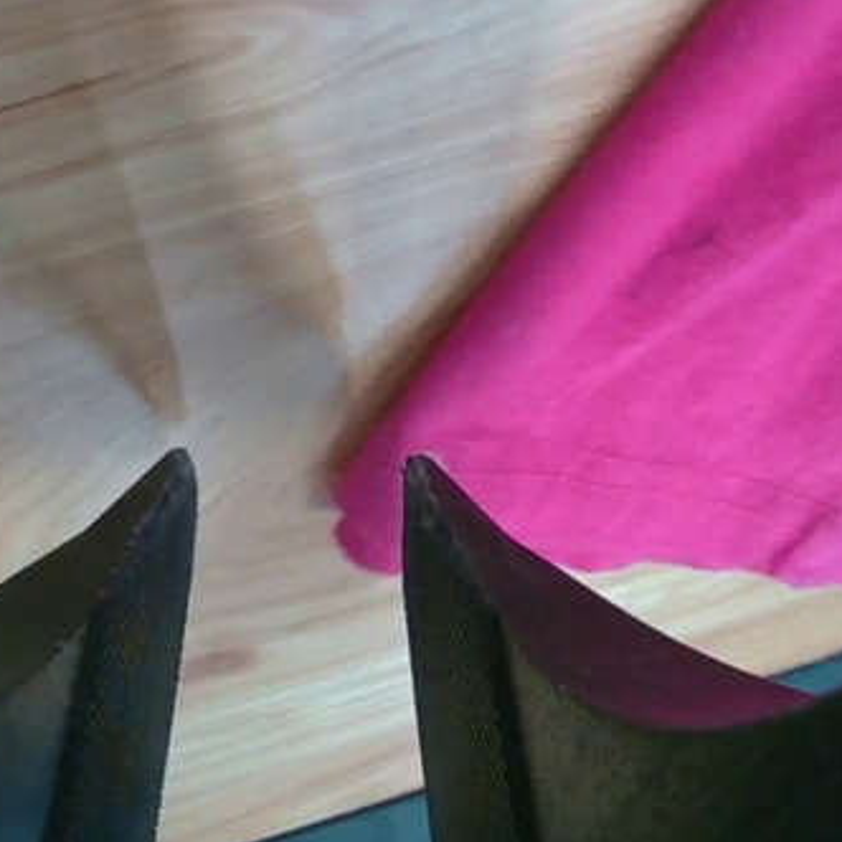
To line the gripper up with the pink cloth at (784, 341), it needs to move 8.2 cm right.
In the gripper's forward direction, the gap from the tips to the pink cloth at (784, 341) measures 2.8 cm.
